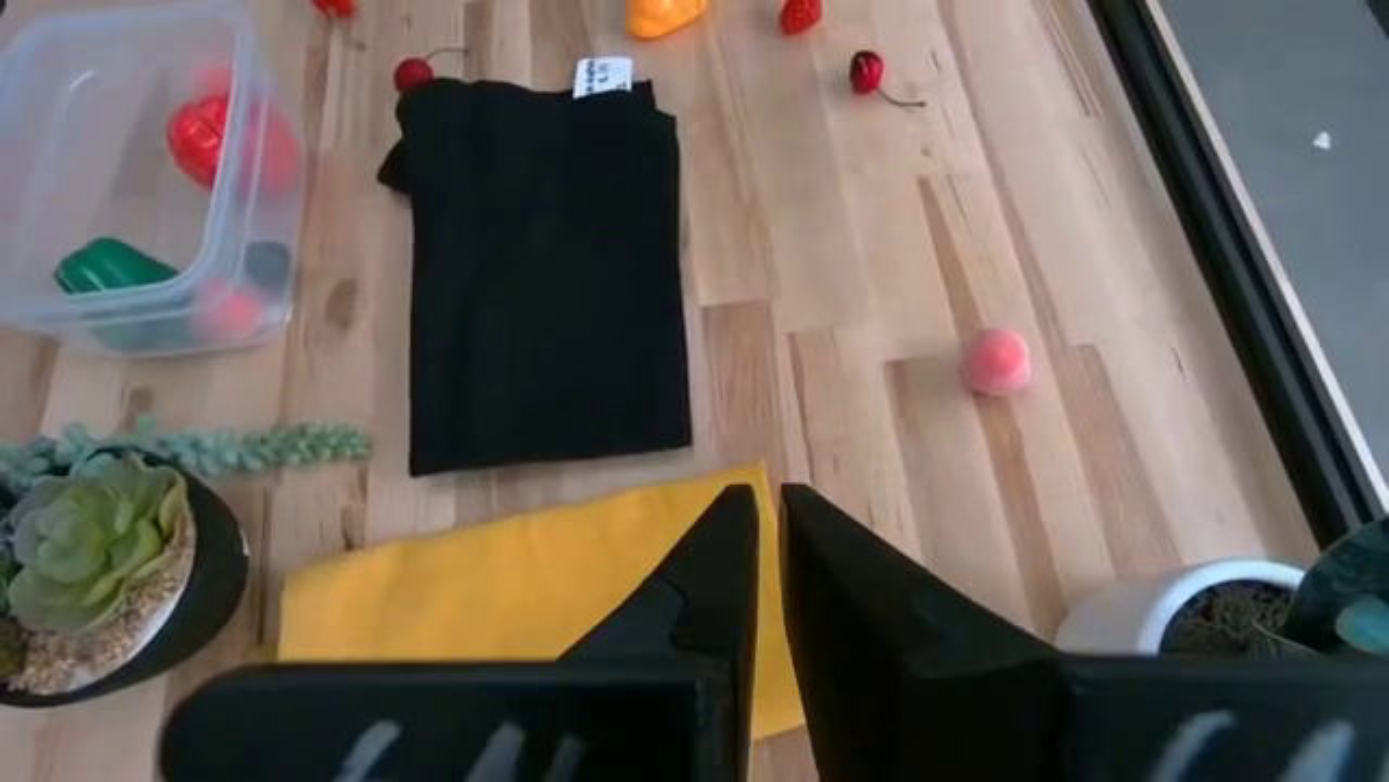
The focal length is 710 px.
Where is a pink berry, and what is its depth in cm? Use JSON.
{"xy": [997, 361], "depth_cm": 34.0}
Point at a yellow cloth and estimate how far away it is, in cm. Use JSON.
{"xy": [521, 587], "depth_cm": 32.2}
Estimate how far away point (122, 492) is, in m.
0.272
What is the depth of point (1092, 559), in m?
0.332
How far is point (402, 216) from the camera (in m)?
0.406
